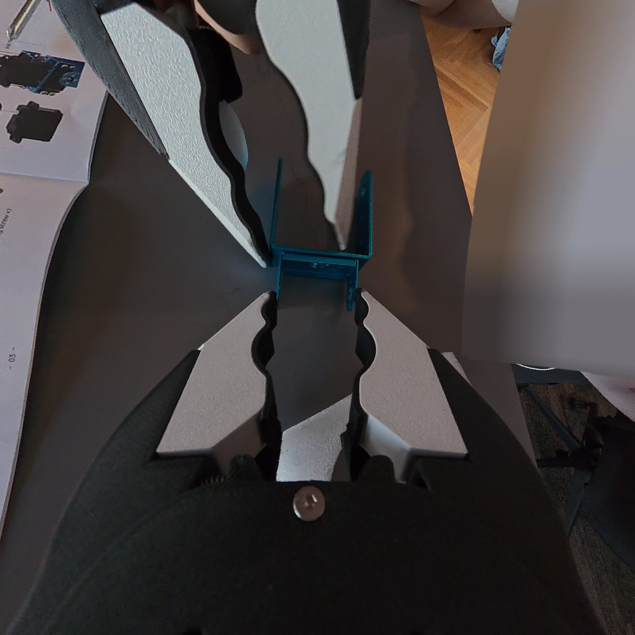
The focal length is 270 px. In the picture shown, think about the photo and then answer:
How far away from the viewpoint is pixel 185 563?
0.141 feet

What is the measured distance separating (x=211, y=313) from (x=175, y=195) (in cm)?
7.8

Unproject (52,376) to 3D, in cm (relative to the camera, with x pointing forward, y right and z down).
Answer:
(13.2, -13.1, 2.9)

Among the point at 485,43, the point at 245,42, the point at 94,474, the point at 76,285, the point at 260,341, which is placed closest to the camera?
the point at 94,474

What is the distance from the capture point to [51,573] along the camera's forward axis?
0.045 meters

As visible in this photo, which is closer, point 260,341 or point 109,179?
point 260,341

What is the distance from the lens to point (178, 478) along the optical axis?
0.058m

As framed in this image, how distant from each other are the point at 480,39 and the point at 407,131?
2810 millimetres

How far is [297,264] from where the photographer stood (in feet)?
0.484

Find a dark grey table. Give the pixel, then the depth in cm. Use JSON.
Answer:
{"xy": [137, 275], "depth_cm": 14.9}

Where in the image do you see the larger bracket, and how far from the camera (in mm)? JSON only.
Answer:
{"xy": [366, 213], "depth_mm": 155}

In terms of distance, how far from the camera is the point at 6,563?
4.47 inches

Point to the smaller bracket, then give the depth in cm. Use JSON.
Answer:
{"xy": [319, 270], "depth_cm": 15.4}

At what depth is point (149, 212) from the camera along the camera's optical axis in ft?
0.517

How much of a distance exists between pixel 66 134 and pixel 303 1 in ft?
0.540

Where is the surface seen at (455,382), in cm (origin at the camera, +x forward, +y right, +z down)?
(8.0, 4.1, 2.0)

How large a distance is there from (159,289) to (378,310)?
0.120 m

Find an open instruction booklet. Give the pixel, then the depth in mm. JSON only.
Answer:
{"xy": [37, 137], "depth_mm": 154}

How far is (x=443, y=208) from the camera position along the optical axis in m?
0.192

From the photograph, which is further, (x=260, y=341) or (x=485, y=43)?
(x=485, y=43)

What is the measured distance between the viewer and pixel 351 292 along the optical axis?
0.501 ft
